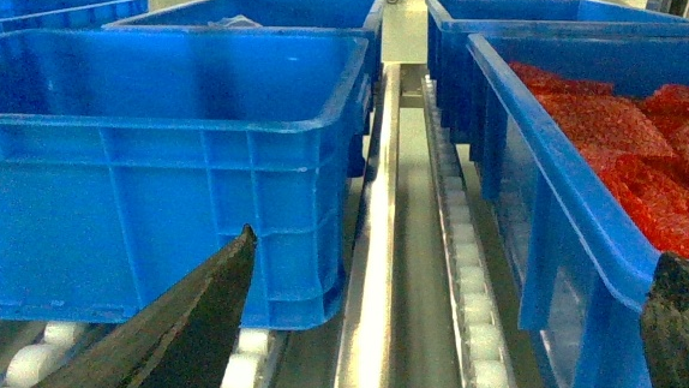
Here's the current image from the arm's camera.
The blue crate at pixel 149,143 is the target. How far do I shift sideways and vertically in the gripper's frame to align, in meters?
Left by 0.158 meters / down by 0.072 meters.

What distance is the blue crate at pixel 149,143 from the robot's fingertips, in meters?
0.245 meters.

